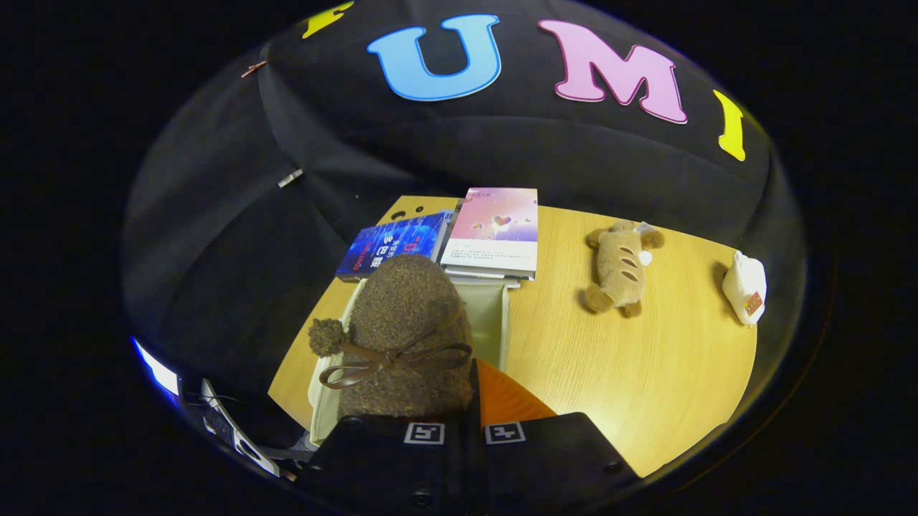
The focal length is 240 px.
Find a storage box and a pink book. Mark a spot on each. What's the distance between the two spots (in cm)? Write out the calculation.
Storage box: pixel (485, 298), depth ≈ 28.1 cm
Pink book: pixel (492, 244), depth ≈ 39.5 cm
Difference in the image plane ≈ 9.0 cm
Depth difference = 39.5 − 28.1 = 11.4 cm
Total distance = √(difference in the image plane² + depth difference²) = √(9.0² + 11.4²) = 14.5 cm
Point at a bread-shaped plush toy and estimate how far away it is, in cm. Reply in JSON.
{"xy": [620, 242], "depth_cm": 37.9}
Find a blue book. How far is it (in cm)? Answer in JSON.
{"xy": [409, 235], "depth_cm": 50.7}
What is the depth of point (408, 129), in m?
0.56
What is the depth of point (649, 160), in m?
0.38
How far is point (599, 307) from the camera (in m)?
0.34
